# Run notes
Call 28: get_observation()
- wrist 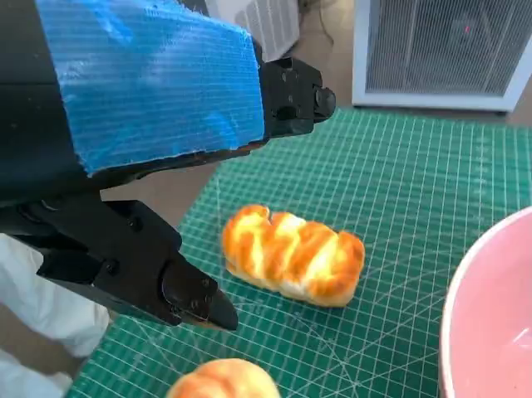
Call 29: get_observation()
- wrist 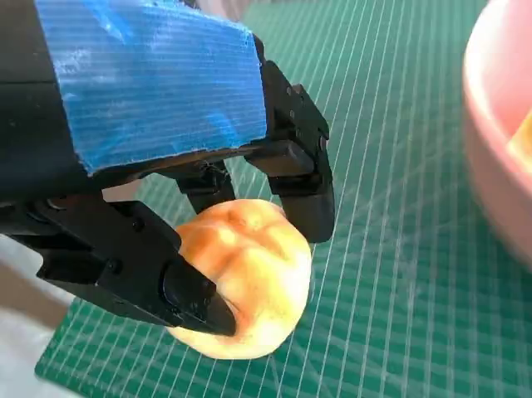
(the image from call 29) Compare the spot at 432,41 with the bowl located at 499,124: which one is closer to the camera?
The bowl located at 499,124
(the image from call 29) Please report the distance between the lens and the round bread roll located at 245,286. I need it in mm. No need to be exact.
122 millimeters
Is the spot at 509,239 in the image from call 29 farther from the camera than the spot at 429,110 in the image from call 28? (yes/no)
No
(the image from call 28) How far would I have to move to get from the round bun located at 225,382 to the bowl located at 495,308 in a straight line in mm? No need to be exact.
158 millimeters
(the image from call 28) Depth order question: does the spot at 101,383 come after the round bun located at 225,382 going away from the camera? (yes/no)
Yes
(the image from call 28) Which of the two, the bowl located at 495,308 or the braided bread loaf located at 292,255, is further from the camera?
The braided bread loaf
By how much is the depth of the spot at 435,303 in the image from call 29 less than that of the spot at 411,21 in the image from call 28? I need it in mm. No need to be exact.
1007 millimeters
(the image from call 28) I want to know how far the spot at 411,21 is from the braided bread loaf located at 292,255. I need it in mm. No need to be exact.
1279 millimeters
